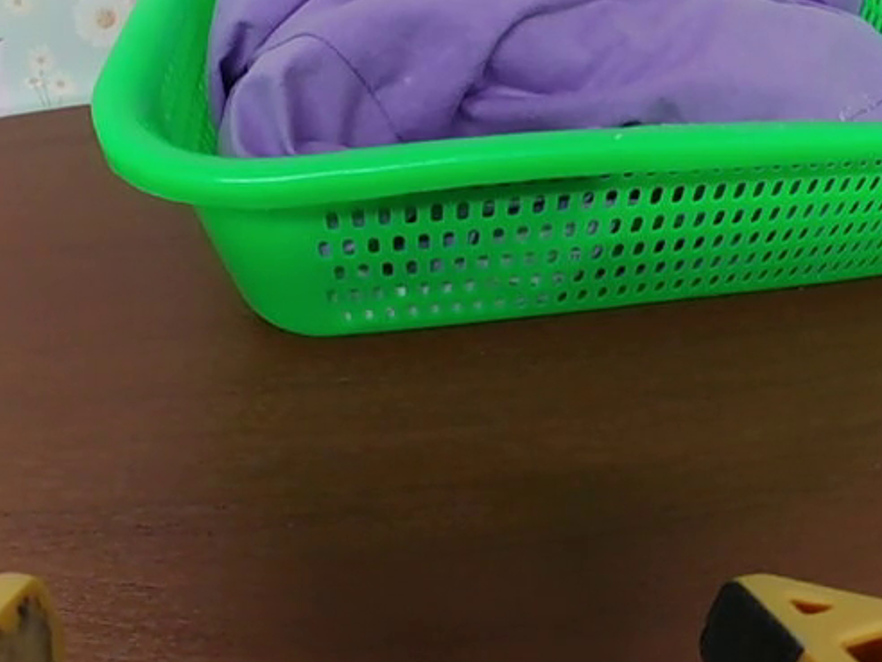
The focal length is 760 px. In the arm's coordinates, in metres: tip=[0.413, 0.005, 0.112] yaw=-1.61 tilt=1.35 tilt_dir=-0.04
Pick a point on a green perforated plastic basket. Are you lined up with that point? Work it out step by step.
Green perforated plastic basket: pixel (637, 244)
Going straight down, the gripper lands: below the image
Gap right in the image ≈ 0.073 m
Gap up in the image ≈ 0.141 m
Image right, in the arm's axes = (cos(yaw), sin(yaw)) = (cos(-1.61), sin(-1.61)) = (-0.039, -0.999)
Image up, in the arm's axes = (-sin(yaw), cos(yaw)) = (0.999, -0.039)
Move = gap right × image right + gap up × image up = 0.073 × (-0.039, -0.999) + 0.141 × (0.999, -0.039) = (0.138, -0.078) m
New position = tip + move = (0.413, 0.005) + (0.138, -0.078) = (0.551, -0.073) m
Length of the move = √(0.138² + (-0.078)²) = 0.159 m
Lined up (within 0.02 m)? 0.159 ≥ 0.02, so no
